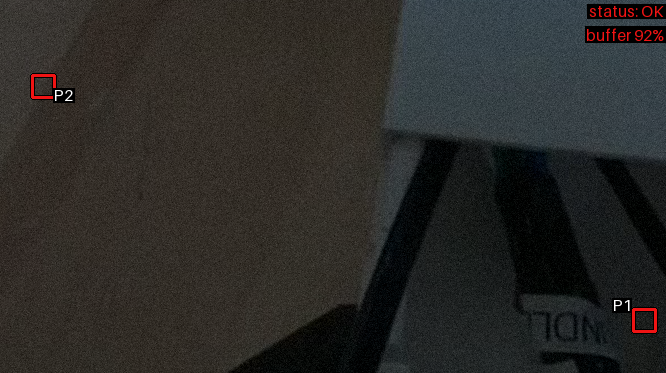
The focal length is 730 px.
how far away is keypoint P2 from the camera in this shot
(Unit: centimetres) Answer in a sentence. Relative to the camera, keypoint P2 sits at a depth of 16.1 centimetres.
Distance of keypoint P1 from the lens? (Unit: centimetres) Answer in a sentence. Looking through the camera, keypoint P1 is about 12.4 centimetres away.
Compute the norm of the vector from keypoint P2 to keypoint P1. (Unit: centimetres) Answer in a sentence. The segment joining keypoint P2 and keypoint P1 has a length of 12.8 centimetres.
